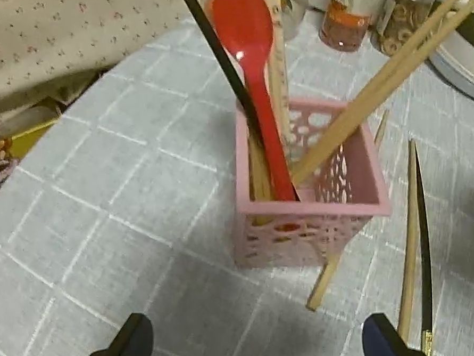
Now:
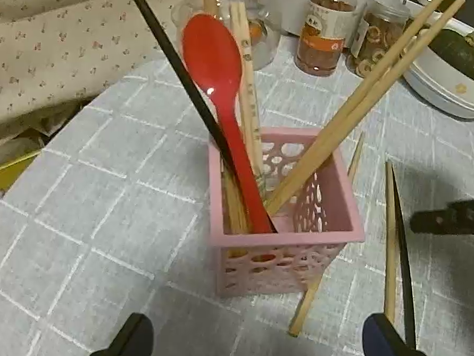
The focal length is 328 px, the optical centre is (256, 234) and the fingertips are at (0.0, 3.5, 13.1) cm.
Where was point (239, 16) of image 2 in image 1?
out of view
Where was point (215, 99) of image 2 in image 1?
[244, 64]
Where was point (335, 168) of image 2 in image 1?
[363, 140]
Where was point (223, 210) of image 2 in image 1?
[248, 175]
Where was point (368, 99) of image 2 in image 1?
[396, 75]
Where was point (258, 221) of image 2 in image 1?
[282, 190]
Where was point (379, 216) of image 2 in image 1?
[401, 194]
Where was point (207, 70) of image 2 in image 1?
[236, 34]
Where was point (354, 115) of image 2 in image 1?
[382, 91]
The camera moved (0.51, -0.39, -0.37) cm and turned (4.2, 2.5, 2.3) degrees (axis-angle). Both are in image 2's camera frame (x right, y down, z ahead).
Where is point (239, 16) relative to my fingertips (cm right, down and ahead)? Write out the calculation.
In image 1: out of view, so can't triangulate
Depth by eye ≈ 14.1 cm
Right of the camera ≈ -0.9 cm
Down from the camera ≈ -11.1 cm
From the fingertips = (right, down, depth) - fingertips = (-0.9, -11.1, 14.1) - (0.0, 3.5, 13.1) = (-0.9, -14.6, 1.0) cm
Between the fingers? no
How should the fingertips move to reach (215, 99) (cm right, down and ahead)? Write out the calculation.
In image 1: (244, 64)
Lens distortion: too large to triangulate
Depth by eye ≈ 14.7 cm
Right of the camera ≈ -2.0 cm
Down from the camera ≈ -6.4 cm
From the fingertips = (right, down, depth) - fingertips = (-2.0, -6.4, 14.7) - (0.0, 3.5, 13.1) = (-2.0, -9.9, 1.6) cm
Between the fingers? no
